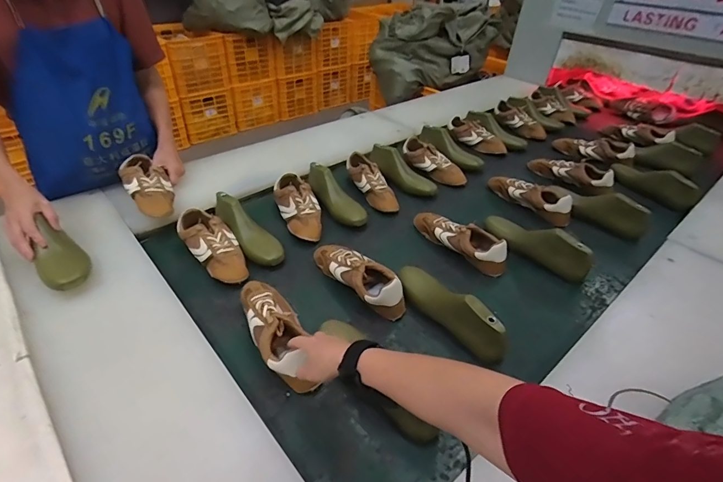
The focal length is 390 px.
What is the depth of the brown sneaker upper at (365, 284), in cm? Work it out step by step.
Opposite edges: (317, 247), (405, 311)
Actual span ≈ 23.6 cm
Apparent span = √((405 - 317)² + (311 - 247)²) = 109 px
Depth = focal length · actual span / apparent span = 390 · 23.6 / 109 = 84.4 cm
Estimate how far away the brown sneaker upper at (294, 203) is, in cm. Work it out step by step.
Opposite edges: (282, 174), (316, 242)
Actual span ≈ 20.1 cm
Apparent span = √((316 - 282)² + (242 - 174)²) = 76 px
Depth = focal length · actual span / apparent span = 390 · 20.1 / 76 = 103.1 cm
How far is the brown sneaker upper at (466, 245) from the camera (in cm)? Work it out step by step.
Opposite edges: (413, 218), (505, 266)
Actual span ≈ 25.6 cm
Apparent span = √((505 - 413)² + (266 - 218)²) = 104 px
Depth = focal length · actual span / apparent span = 390 · 25.6 / 104 = 96.0 cm
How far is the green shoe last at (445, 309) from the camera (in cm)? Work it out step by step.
Opposite edges: (403, 266), (505, 353)
Actual span ≈ 26.2 cm
Apparent span = √((505 - 403)² + (353 - 266)²) = 134 px
Depth = focal length · actual span / apparent span = 390 · 26.2 / 134 = 76.3 cm
